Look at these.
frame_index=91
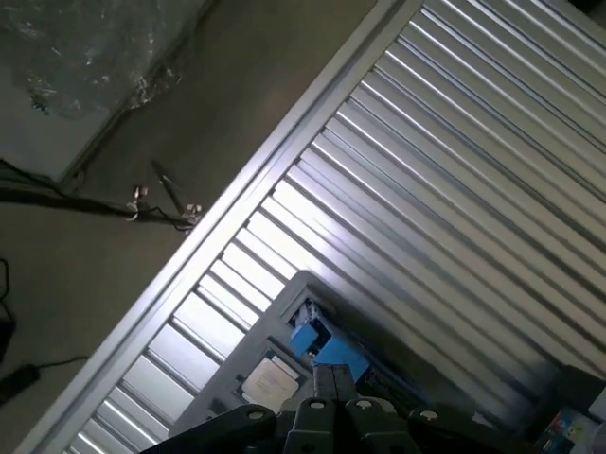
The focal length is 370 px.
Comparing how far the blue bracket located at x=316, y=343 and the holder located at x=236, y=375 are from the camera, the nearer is the blue bracket.
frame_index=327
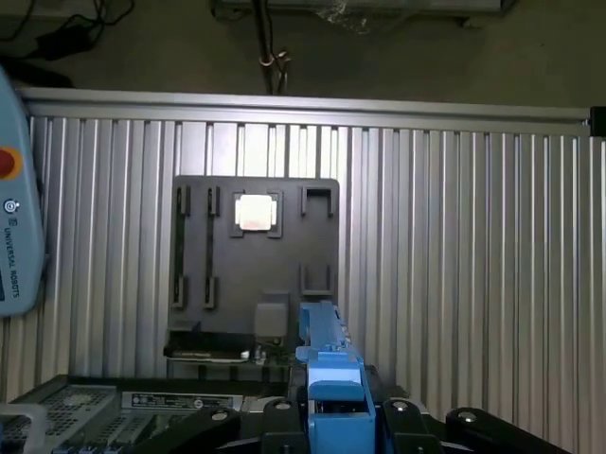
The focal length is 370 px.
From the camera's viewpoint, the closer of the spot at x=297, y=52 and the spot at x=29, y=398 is the spot at x=29, y=398.
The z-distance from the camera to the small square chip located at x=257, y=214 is 444 mm.
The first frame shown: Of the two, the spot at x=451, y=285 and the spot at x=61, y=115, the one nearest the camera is the spot at x=451, y=285.
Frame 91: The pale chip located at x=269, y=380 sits 335 mm from the camera.
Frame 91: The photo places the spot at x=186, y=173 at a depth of 1196 mm.
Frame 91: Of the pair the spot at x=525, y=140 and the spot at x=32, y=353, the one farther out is the spot at x=32, y=353.
